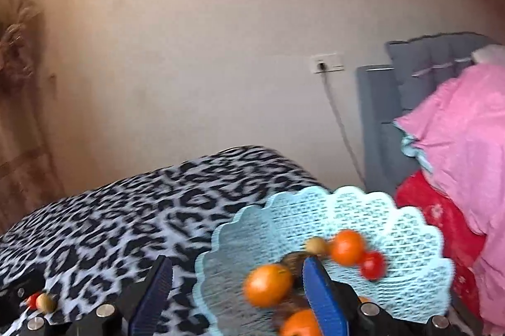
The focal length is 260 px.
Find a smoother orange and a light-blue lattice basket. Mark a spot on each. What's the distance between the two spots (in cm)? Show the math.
Smoother orange: pixel (266, 286), depth ~ 20.1 cm
Light-blue lattice basket: pixel (414, 291), depth ~ 16.6 cm
Gap in the image plane ~ 12.6 cm
Depth gap = 20.1 - 16.6 = 3.5 cm
Distance = sqrt(gap in the image plane**2 + depth gap**2) = sqrt(12.6**2 + 3.5**2) = 13.1 cm
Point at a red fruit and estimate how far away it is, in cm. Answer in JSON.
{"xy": [373, 265], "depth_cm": 20.6}
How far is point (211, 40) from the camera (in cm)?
102.9
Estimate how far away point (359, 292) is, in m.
0.205
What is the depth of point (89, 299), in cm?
26.2
